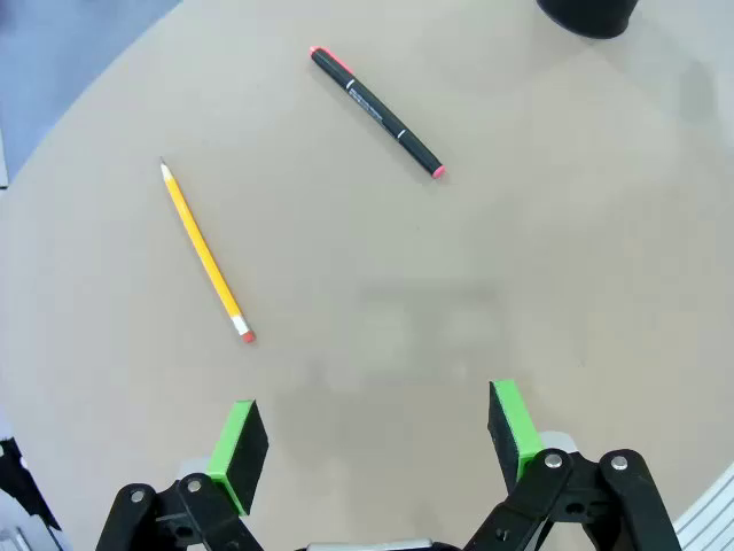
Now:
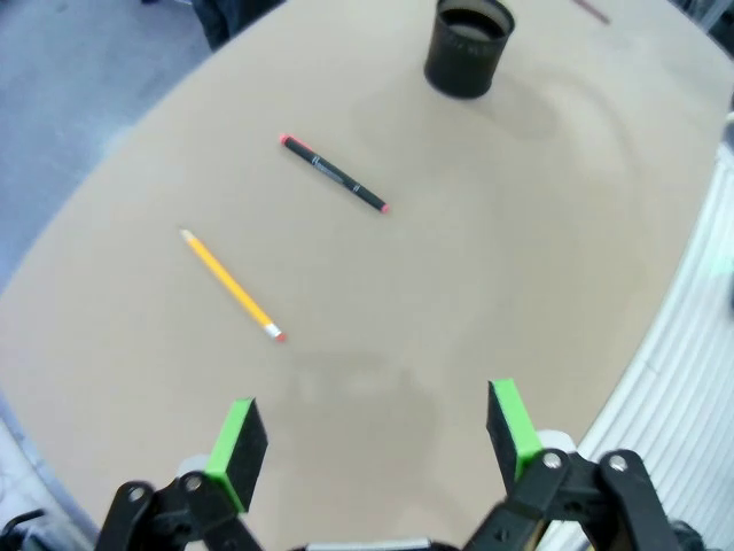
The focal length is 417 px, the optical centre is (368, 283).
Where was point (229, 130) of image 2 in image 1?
[247, 38]
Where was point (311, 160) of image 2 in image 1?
[345, 85]
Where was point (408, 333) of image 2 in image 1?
[434, 373]
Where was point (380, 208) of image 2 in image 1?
[432, 170]
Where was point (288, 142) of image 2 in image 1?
[317, 56]
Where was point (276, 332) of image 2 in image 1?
[244, 329]
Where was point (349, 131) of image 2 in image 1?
[408, 51]
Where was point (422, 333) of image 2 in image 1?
[455, 378]
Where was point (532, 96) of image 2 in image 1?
[680, 55]
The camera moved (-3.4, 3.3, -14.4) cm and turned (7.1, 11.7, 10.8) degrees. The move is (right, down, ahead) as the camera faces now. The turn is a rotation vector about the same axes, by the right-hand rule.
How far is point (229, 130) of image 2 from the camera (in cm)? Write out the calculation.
Same point in image 1: (247, 38)
Lens distortion: too large to triangulate
Depth ≈ 42.4 cm
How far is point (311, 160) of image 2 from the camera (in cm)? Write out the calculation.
Same point in image 1: (345, 85)
Lens distortion: too large to triangulate
Depth ≈ 40.8 cm
